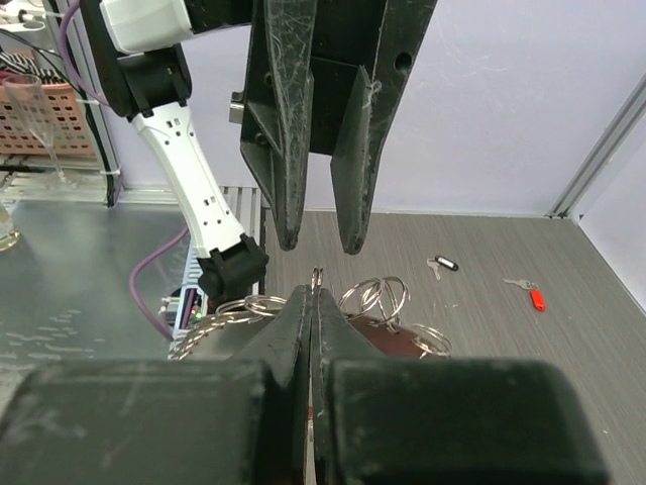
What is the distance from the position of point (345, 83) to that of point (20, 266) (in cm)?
69.8

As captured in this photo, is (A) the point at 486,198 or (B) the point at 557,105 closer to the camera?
(B) the point at 557,105

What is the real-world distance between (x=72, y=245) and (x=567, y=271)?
0.947 m

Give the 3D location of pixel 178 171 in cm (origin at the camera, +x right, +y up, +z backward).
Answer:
(-17.2, 9.3, -48.8)

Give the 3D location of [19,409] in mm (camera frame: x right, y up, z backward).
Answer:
(-25, -13, -32)

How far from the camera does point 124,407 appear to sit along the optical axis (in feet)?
0.106

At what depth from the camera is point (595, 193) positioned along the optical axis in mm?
877

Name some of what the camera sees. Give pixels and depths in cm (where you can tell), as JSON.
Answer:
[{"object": "keyring", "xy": [374, 298]}, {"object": "grey table", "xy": [486, 238], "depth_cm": 83.3}, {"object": "black-headed key", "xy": [443, 266], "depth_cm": 76.3}, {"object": "red-headed key", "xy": [536, 298], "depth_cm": 72.6}]

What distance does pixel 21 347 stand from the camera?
1.827 ft

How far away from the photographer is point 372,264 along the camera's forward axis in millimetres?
748

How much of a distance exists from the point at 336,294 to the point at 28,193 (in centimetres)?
64.1

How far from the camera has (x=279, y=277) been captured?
0.702m

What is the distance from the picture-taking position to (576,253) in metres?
0.833

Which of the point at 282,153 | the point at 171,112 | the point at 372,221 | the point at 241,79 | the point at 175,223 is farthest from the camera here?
the point at 372,221

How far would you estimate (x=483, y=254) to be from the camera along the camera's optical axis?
0.799 meters

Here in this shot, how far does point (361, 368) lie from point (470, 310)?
2.360 feet

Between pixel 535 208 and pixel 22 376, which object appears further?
pixel 535 208

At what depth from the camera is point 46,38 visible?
0.599m
